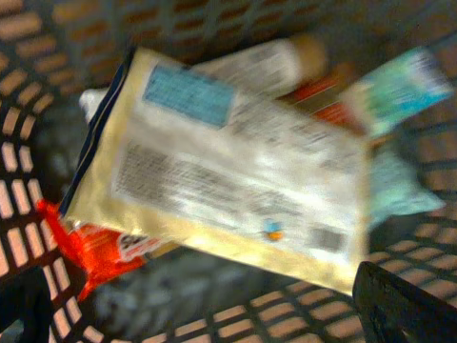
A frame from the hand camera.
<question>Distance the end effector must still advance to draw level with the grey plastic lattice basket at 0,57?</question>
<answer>I'd say 13.6 centimeters.</answer>
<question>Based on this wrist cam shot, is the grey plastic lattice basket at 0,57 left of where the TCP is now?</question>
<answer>yep</answer>
